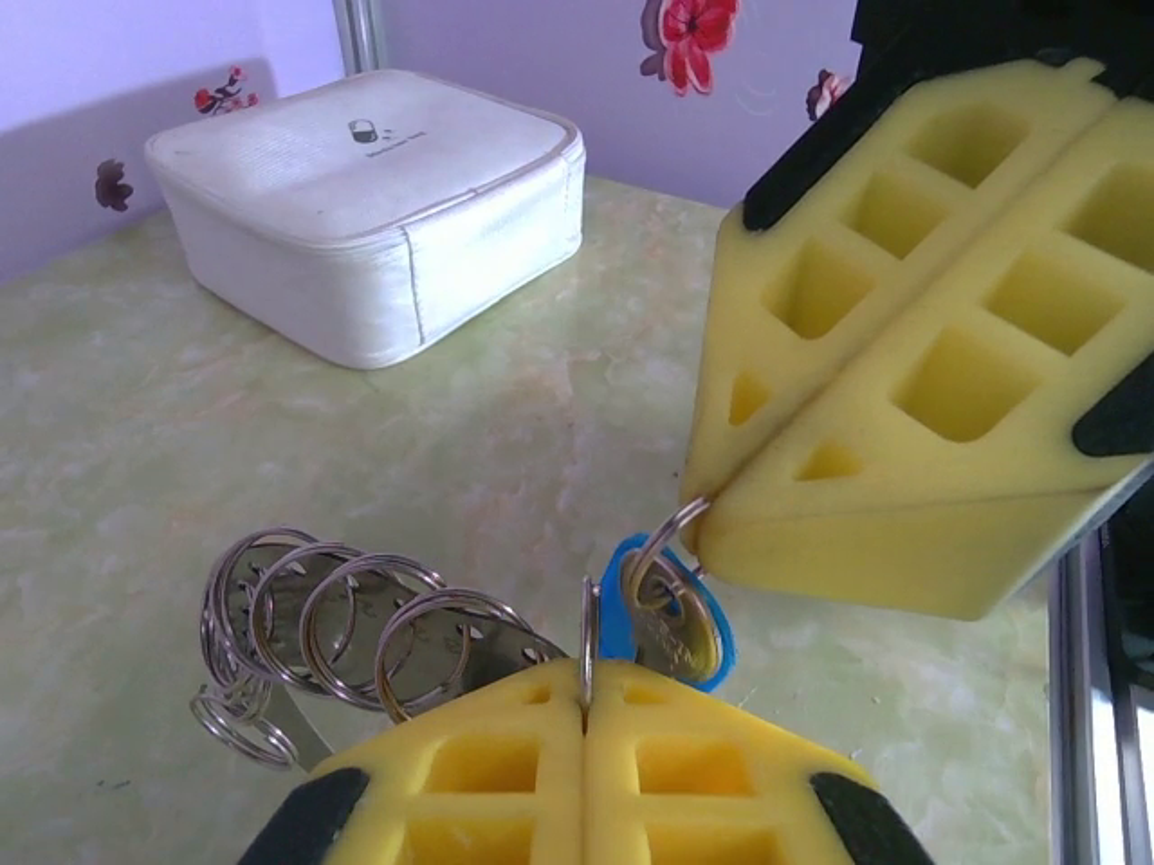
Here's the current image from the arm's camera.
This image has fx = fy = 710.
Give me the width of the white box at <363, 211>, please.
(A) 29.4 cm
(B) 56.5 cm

(A) 29.4 cm

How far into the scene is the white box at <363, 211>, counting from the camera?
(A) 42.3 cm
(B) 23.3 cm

(A) 42.3 cm

